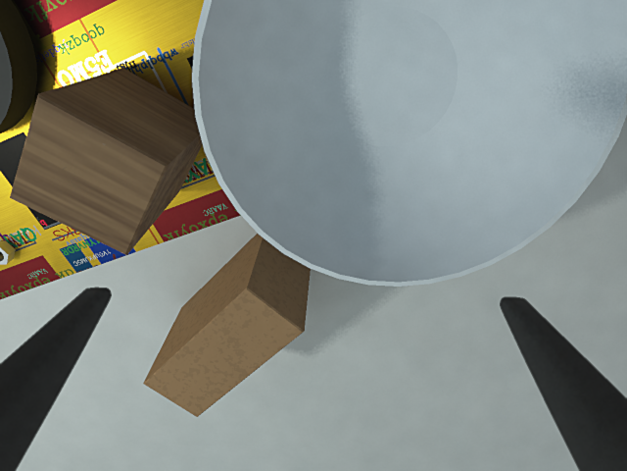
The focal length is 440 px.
From the look of it, the block located at 107,156 is 205 mm from the camera.
The box located at 231,327 sits 259 mm from the camera.
The real-world distance between the block located at 107,156 and the box located at 231,327 is approximately 117 mm.
Of the nut located at 6,252 and the bowl located at 408,125, the one with the larger depth is the nut.
Seen from the camera, of the spot at pixel 374,316 and the spot at pixel 265,39 the further one is the spot at pixel 374,316.
